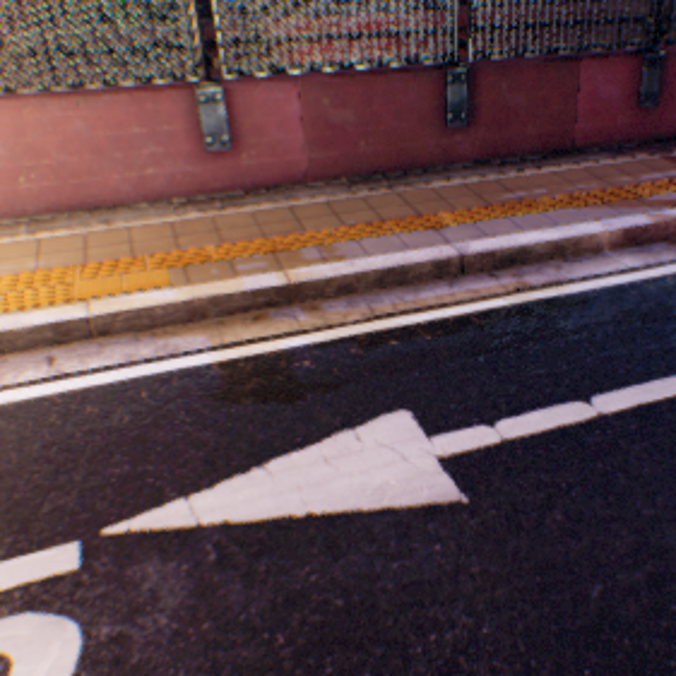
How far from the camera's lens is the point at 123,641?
11.1ft

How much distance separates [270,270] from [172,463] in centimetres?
209

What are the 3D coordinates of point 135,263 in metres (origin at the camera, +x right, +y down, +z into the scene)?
(-1.50, -0.57, 6.36)

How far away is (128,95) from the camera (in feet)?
23.1

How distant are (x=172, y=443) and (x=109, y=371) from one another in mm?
1016

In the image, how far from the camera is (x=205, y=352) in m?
5.48

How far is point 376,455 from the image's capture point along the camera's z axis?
4.30 m

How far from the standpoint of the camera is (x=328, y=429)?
4.56 meters

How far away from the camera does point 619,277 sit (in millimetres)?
6034

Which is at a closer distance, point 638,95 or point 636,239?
point 636,239

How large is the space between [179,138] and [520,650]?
565cm

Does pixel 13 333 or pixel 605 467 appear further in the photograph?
pixel 13 333

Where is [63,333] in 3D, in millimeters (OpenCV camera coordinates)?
(-1798, -21, 5630)

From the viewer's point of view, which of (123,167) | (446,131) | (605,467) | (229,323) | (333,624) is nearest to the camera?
(333,624)

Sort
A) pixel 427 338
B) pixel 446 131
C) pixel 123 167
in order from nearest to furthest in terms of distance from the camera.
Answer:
pixel 427 338
pixel 123 167
pixel 446 131

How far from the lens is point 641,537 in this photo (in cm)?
353

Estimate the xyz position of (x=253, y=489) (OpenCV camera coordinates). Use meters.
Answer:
(-0.41, 0.80, 4.15)

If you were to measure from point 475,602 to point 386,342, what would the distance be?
239 cm

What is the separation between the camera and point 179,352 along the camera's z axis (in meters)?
5.49

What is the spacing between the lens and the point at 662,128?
848 cm

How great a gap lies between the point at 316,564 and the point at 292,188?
4715 millimetres

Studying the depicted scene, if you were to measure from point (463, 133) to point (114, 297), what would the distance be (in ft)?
13.1
